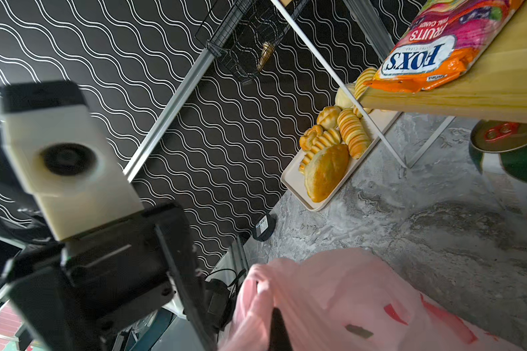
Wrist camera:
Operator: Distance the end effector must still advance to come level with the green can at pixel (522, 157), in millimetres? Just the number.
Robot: 128
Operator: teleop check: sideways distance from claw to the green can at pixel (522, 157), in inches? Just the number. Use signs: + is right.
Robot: +9.2
